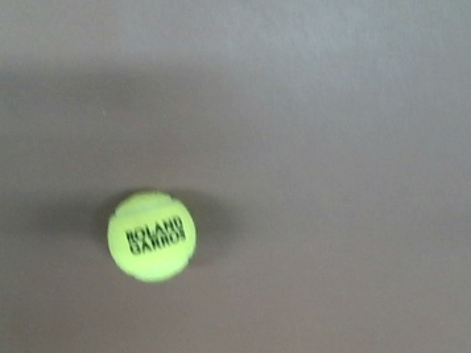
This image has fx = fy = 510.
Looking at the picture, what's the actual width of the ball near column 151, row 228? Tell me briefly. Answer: Maybe 6.6 cm.
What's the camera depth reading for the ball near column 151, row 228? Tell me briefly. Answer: Roughly 37.0 cm from the viewpoint.
